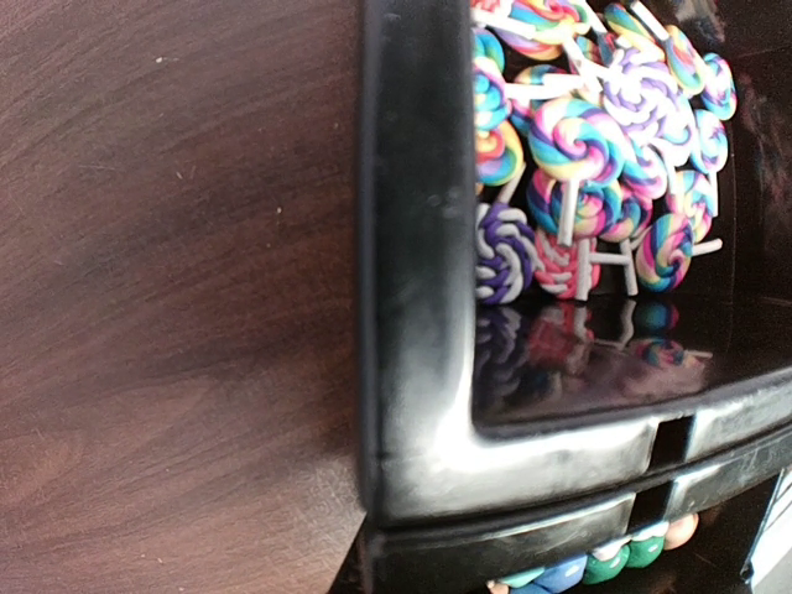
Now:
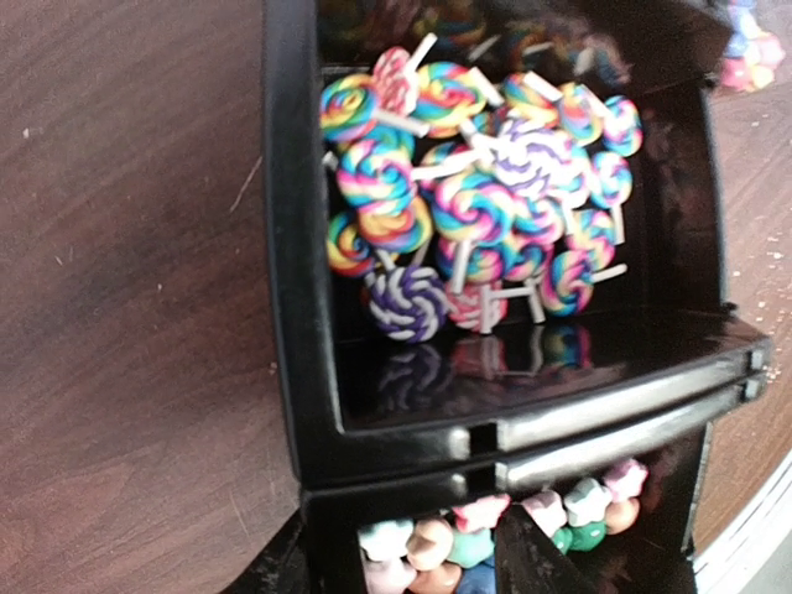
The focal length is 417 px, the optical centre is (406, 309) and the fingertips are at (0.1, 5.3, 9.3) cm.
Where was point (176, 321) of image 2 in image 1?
[289, 242]
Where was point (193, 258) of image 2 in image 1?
[315, 189]
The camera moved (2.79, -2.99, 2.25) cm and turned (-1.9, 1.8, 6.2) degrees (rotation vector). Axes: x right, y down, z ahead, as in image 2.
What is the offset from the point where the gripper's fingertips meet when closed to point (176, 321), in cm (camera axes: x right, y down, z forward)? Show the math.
Match in image 1: (289, 242)
Lens distortion: too large to triangulate
Depth by eye ~ 13.1 cm
Right of the camera ~ -8.1 cm
Down from the camera ~ 0.4 cm
From the fingertips = (right, down, depth) - fingertips = (-8.1, 0.4, 13.1) - (0.1, 5.3, 9.3) = (-8.2, -4.9, 3.8) cm
Between the fingers? no
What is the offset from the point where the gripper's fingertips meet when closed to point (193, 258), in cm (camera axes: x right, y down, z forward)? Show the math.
Match in image 1: (315, 189)
Lens distortion: too large to triangulate
Depth by eye ~ 13.1 cm
Right of the camera ~ -7.4 cm
Down from the camera ~ -1.8 cm
From the fingertips = (right, down, depth) - fingertips = (-7.4, -1.8, 13.1) - (0.1, 5.3, 9.3) = (-7.5, -7.1, 3.8) cm
Between the fingers? no
